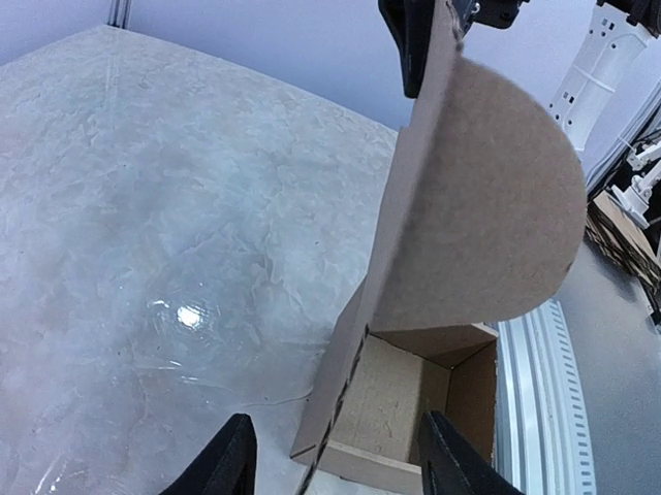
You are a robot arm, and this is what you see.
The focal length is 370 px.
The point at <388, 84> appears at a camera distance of twenty-three inches.
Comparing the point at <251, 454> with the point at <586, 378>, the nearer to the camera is the point at <251, 454>.
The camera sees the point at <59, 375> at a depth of seven inches.
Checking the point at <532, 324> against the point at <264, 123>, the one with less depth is the point at <532, 324>.
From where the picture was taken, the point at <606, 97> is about twelve inches away.
